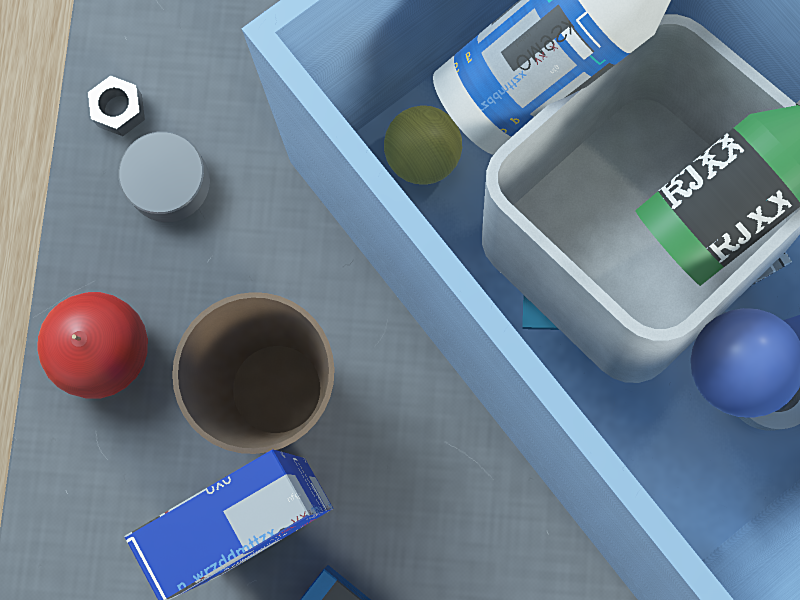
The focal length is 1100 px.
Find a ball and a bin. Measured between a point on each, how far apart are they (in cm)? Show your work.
Ball: at (423, 145), depth ~ 69.0 cm
Bin: at (599, 191), depth ~ 63.8 cm
Difference across the image ~ 10.6 cm
Depth difference = 69.0 - 63.8 = 5.2 cm
Total distance = sqrt(difference across the image**2 + depth difference**2) = sqrt(10.6**2 + 5.2**2) = 11.8 cm
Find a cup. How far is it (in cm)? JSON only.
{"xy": [253, 373], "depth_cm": 71.5}
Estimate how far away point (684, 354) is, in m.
0.72
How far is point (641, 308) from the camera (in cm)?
61.6
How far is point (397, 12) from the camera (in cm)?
61.0
